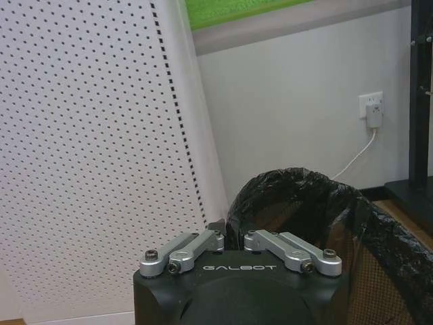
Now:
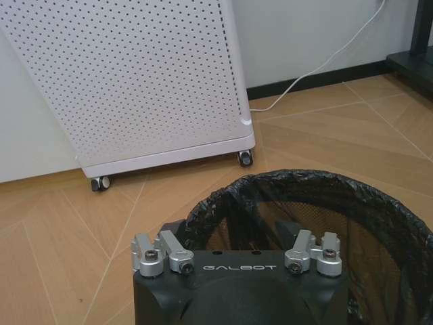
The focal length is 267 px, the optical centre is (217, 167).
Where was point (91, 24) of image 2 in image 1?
[50, 177]
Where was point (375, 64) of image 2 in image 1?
[373, 191]
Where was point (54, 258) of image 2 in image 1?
out of view
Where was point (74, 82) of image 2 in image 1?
[26, 232]
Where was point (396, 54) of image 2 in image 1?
[395, 183]
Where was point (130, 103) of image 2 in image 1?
[88, 257]
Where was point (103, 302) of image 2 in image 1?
out of view
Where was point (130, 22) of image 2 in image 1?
[92, 178]
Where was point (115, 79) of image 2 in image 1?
[72, 232]
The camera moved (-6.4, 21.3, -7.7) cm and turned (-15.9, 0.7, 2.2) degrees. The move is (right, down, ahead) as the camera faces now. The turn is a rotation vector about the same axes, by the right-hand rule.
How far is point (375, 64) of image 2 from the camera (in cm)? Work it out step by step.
Same point in image 1: (373, 191)
Lens distortion: small
Without the rotation = (373, 191) rotated by (15.9, -0.7, -2.2) degrees = (371, 110)
Parallax in y = 110 - 64 = 46 px
Pixels from centre = 110 - 167 = -57 px
Depth = (focal length * move down - pixels from centre * move ahead) / parallax = (267 * 21.3 - (-57) * (-7.7)) / 46 = (5687.1 - 438.9) / 46 = 5248.2 / 46 = 114.1 cm
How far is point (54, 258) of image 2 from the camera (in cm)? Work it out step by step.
Same point in image 1: out of view, so can't triangulate
Depth: about 67.2 cm
